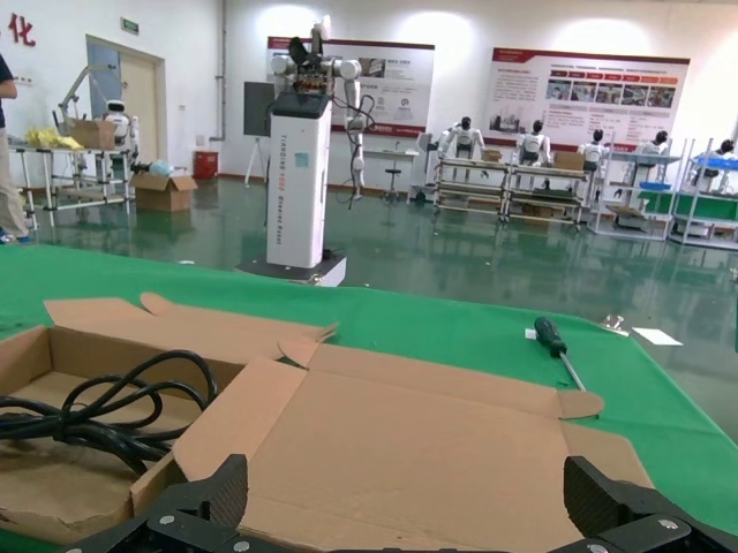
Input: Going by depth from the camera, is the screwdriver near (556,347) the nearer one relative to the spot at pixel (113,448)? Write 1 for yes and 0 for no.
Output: 0
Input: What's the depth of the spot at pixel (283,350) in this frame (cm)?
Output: It's about 44.4 centimetres away.
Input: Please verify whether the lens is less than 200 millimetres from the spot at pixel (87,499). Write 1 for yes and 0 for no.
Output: 0
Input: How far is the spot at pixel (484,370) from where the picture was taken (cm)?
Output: Estimated at 57.8 centimetres.
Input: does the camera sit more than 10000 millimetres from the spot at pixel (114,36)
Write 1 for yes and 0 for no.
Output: 0
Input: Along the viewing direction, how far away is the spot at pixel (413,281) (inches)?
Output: It's roughly 140.4 inches from the lens.
